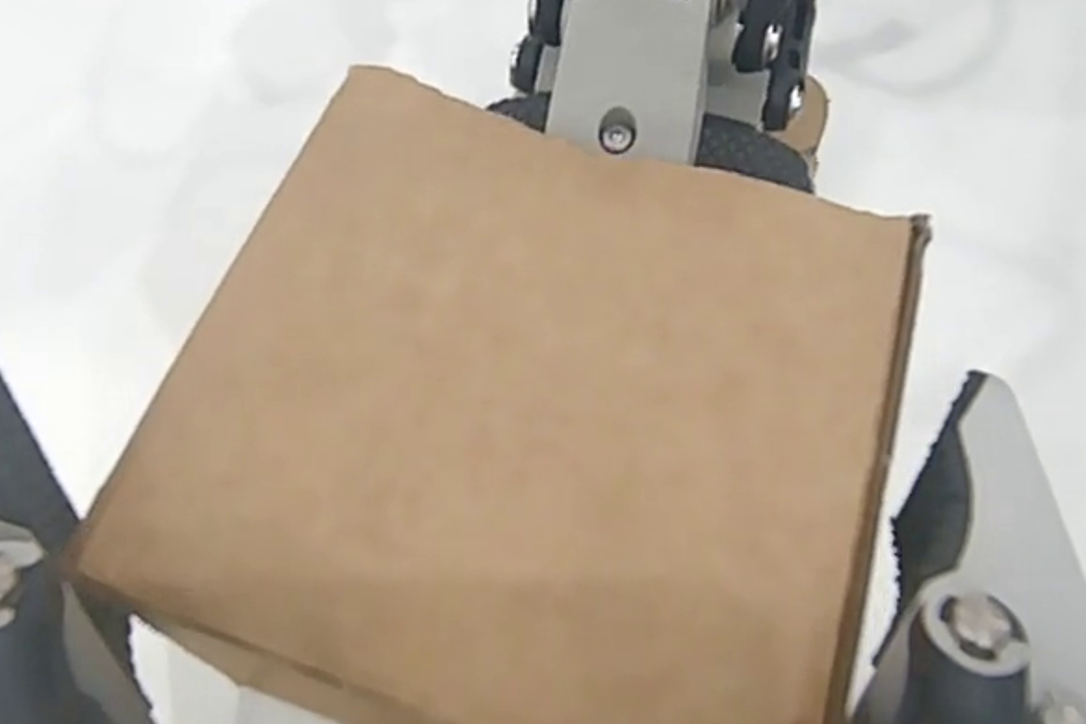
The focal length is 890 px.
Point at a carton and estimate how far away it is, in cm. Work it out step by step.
Pixel: (518, 455)
Edge pixels: (205, 311), (866, 562)
Span in pixels = √((866 − 205)² + (562 − 311)²) = 707 px
True span ≈ 7.9 cm
Distance from the camera = focal length × true span ÷ span in pixels = 890 × 7.9 ÷ 707 = 9.9 cm
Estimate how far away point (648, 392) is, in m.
0.10
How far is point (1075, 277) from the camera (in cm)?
20.8
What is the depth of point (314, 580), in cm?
8.9
